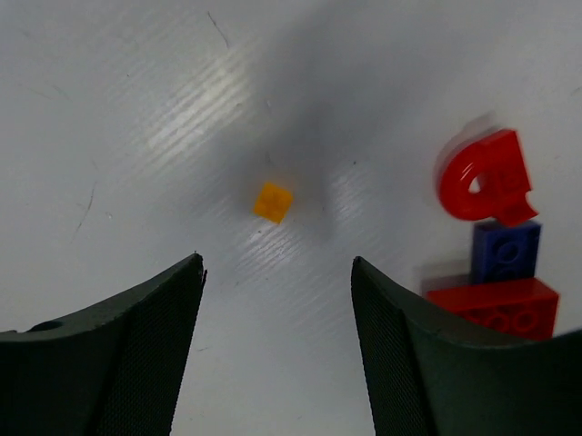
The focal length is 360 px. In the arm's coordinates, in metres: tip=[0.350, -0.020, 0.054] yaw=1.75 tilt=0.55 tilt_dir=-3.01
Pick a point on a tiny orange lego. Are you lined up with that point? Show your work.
Tiny orange lego: pixel (274, 203)
Spot straight below the gripper: (277, 225)
Gap right in the image ≈ -0.002 m
Gap up in the image ≈ 0.014 m
Image right, in the arm's axes = (cos(yaw), sin(yaw)) = (cos(1.75), sin(1.75)) = (-0.178, 0.984)
Image up, in the arm's axes = (-sin(yaw), cos(yaw)) = (-0.984, -0.178)
Move = gap right × image right + gap up × image up = -0.002 × (-0.178, 0.984) + 0.014 × (-0.984, -0.178) = (-0.013, -0.004) m
New position = tip + move = (0.350, -0.020) + (-0.013, -0.004) = (0.337, -0.024) m
Length of the move = √((-0.013)² + (-0.004)²) = 0.014 m
Lined up (within 0.02 m)? 0.014 < 0.02, so yes
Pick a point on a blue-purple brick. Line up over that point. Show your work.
Blue-purple brick: pixel (506, 250)
Spot straight below the gripper: (277, 225)
Gap right in the image ≈ 0.128 m
Gap up in the image ≈ -0.014 m
Image right, in the arm's axes = (cos(yaw), sin(yaw)) = (cos(1.75), sin(1.75)) = (-0.178, 0.984)
Image up, in the arm's axes = (-sin(yaw), cos(yaw)) = (-0.984, -0.178)
Move = gap right × image right + gap up × image up = 0.128 × (-0.178, 0.984) + (-0.014) × (-0.984, -0.178) = (-0.009, 0.128) m
New position = tip + move = (0.350, -0.020) + (-0.009, 0.128) = (0.341, 0.108) m
Length of the move = √((-0.009)² + 0.128²) = 0.128 m
Lined up to begin with (within 0.02 m)? 0.128 ≥ 0.02, so no
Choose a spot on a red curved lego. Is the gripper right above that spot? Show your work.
Red curved lego: pixel (482, 177)
Spot straight below the gripper: (277, 225)
Gap right in the image ≈ 0.106 m
Gap up in the image ≈ 0.028 m
Image right, in the arm's axes = (cos(yaw), sin(yaw)) = (cos(1.75), sin(1.75)) = (-0.178, 0.984)
Image up, in the arm's axes = (-sin(yaw), cos(yaw)) = (-0.984, -0.178)
Move = gap right × image right + gap up × image up = 0.106 × (-0.178, 0.984) + 0.028 × (-0.984, -0.178) = (-0.046, 0.099) m
New position = tip + move = (0.350, -0.020) + (-0.046, 0.099) = (0.304, 0.079) m
Length of the move = √((-0.046)² + 0.099²) = 0.109 m
Lined up (within 0.02 m)? 0.109 ≥ 0.02, so no
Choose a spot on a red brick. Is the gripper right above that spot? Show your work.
Red brick: pixel (496, 304)
Spot straight below the gripper: (277, 225)
Gap right in the image ≈ 0.113 m
Gap up in the image ≈ -0.035 m
Image right, in the arm's axes = (cos(yaw), sin(yaw)) = (cos(1.75), sin(1.75)) = (-0.178, 0.984)
Image up, in the arm's axes = (-sin(yaw), cos(yaw)) = (-0.984, -0.178)
Move = gap right × image right + gap up × image up = 0.113 × (-0.178, 0.984) + (-0.035) × (-0.984, -0.178) = (0.014, 0.117) m
New position = tip + move = (0.350, -0.020) + (0.014, 0.117) = (0.364, 0.097) m
Length of the move = √(0.014² + 0.117²) = 0.118 m
Lined up (within 0.02 m)? 0.118 ≥ 0.02, so no
